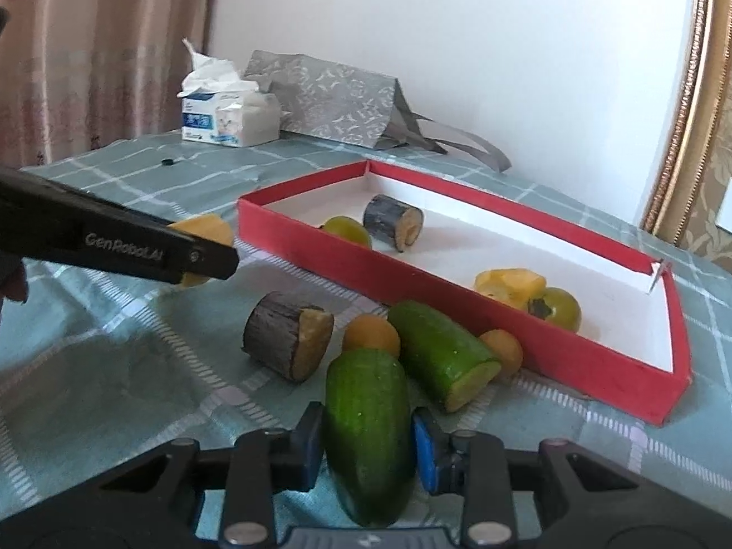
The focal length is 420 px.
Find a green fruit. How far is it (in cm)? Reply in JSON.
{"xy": [452, 363], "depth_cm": 17.2}
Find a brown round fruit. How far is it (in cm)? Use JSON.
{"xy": [369, 331], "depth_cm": 18.8}
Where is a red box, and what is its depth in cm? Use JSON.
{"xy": [625, 358], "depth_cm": 18.4}
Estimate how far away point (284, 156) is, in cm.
51.9
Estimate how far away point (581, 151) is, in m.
0.679
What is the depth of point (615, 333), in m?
0.261
